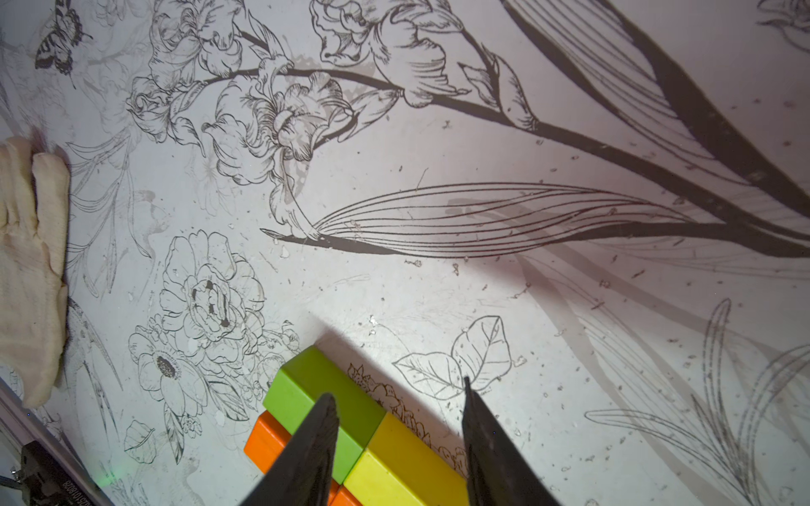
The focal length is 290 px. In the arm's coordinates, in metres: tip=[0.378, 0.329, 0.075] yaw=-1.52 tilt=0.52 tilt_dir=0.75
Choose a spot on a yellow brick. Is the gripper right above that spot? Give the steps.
Yellow brick: pixel (400, 475)
Where the gripper would land: (439, 339)
Offset right in the image ~ -0.013 m
Offset up in the image ~ -0.057 m
Image right, in the arm's axes = (cos(yaw), sin(yaw)) = (cos(-1.52), sin(-1.52)) = (0.051, -0.999)
Image up, in the arm's axes = (-sin(yaw), cos(yaw)) = (0.999, 0.051)
Move = offset right * image right + offset up * image up = -0.013 * (0.051, -0.999) + (-0.057) * (0.999, 0.051) = (-0.058, 0.010) m
Target = tip + move = (0.378, 0.329) + (-0.058, 0.010) = (0.320, 0.339) m
Length of the move = sqrt((-0.058)**2 + 0.010**2) = 0.059 m
Lined up (within 0.02 m)? 0.059 >= 0.02, so no
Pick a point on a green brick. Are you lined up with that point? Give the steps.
Green brick: pixel (308, 376)
Where the gripper would land: (439, 339)
Offset right in the image ~ -0.070 m
Offset up in the image ~ -0.023 m
Image right, in the arm's axes = (cos(yaw), sin(yaw)) = (cos(-1.52), sin(-1.52)) = (0.051, -0.999)
Image up, in the arm's axes = (-sin(yaw), cos(yaw)) = (0.999, 0.051)
Move = offset right * image right + offset up * image up = -0.070 * (0.051, -0.999) + (-0.023) * (0.999, 0.051) = (-0.027, 0.069) m
Target = tip + move = (0.378, 0.329) + (-0.027, 0.069) = (0.351, 0.398) m
Length of the move = sqrt((-0.027)**2 + 0.069**2) = 0.074 m
Lined up (within 0.02 m)? 0.074 >= 0.02, so no
